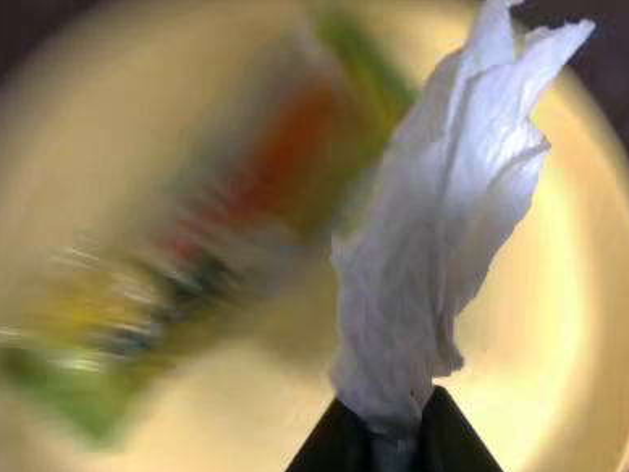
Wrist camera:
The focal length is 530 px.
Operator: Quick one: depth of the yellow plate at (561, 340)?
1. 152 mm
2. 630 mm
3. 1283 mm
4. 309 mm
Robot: 1
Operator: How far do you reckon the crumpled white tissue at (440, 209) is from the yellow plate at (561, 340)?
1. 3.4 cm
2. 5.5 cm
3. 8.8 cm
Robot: 3
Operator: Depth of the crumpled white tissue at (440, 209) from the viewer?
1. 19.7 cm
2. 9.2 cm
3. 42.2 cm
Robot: 2
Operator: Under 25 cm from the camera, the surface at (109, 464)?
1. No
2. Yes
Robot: 2
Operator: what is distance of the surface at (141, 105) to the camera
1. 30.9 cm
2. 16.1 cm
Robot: 2
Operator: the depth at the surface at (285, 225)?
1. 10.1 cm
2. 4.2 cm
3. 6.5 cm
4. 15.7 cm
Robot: 4
